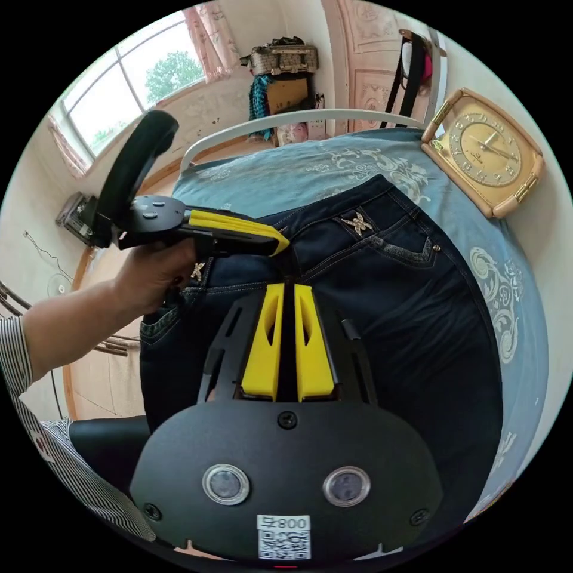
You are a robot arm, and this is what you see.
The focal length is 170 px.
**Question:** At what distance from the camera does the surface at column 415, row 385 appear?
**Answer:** 141 mm

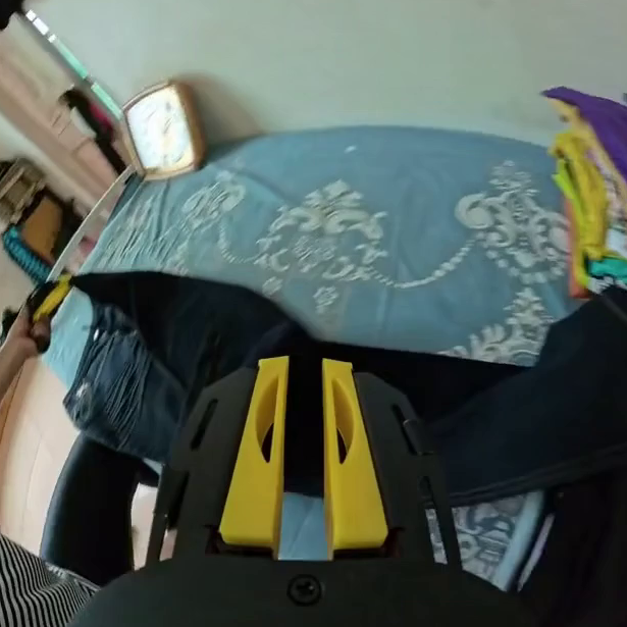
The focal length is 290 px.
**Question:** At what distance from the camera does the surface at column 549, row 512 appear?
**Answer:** 202 mm

